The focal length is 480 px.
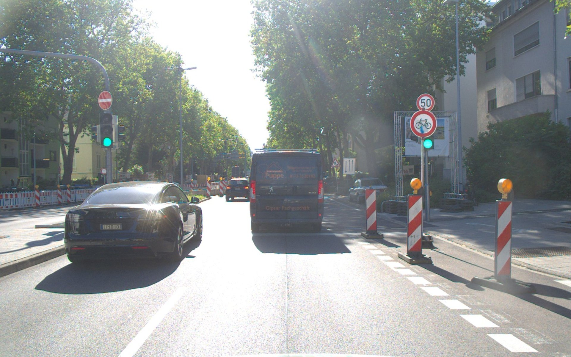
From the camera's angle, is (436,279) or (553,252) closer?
(436,279)

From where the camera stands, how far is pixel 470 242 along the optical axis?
1089 centimetres

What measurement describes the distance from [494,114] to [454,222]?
22.1 m

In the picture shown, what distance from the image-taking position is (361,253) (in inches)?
375

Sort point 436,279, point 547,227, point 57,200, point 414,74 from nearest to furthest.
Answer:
point 436,279
point 547,227
point 414,74
point 57,200

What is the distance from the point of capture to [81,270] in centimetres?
799

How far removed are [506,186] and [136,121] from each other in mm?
48750

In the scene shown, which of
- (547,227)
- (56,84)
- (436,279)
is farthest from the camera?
(56,84)

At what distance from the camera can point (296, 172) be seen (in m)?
12.7

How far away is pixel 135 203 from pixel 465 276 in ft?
17.3

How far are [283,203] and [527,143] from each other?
16.1m

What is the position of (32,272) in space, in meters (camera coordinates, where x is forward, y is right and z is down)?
(7.94, -4.26, 1.53)

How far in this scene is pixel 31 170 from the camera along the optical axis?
55378 millimetres

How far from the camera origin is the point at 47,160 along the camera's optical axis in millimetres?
59060

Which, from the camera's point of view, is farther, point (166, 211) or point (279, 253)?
point (279, 253)

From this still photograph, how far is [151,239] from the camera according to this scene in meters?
7.62

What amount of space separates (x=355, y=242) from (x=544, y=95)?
2272cm

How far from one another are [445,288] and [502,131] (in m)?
22.5

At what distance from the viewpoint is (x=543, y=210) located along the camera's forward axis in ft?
57.0

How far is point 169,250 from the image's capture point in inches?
319

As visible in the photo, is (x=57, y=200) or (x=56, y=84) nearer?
(x=57, y=200)

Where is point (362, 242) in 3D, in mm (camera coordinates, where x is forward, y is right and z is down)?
(11390, 1713, 1502)

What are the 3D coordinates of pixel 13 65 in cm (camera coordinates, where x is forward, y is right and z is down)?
(3723, -2145, -812)
